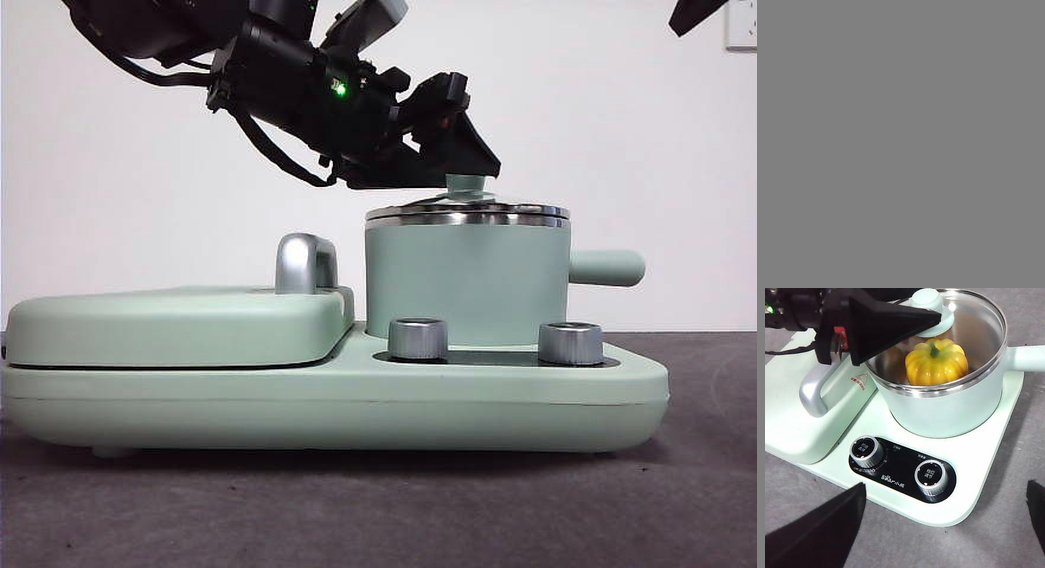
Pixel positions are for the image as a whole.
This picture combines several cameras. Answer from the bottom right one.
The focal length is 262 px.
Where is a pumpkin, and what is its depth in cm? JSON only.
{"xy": [936, 361], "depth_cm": 31.6}
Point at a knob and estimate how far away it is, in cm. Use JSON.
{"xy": [928, 300], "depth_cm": 24.7}
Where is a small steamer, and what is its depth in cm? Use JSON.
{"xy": [952, 410], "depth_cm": 27.1}
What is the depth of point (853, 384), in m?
0.337
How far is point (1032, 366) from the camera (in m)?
0.289
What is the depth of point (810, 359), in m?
0.370
